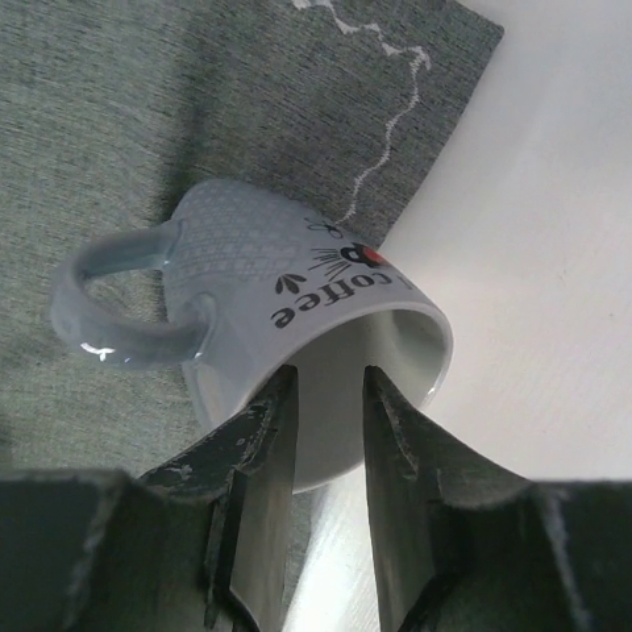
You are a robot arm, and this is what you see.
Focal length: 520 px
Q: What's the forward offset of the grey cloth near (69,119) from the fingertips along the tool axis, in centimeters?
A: 9.2 cm from the fingertips.
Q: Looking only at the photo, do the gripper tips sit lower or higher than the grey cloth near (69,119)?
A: The gripper tips are lower in the photo.
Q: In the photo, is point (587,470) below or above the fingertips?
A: In the photo, point (587,470) is below the fingertips.
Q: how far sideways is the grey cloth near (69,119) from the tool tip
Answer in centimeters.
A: My estimate is 9.4 cm to the left.
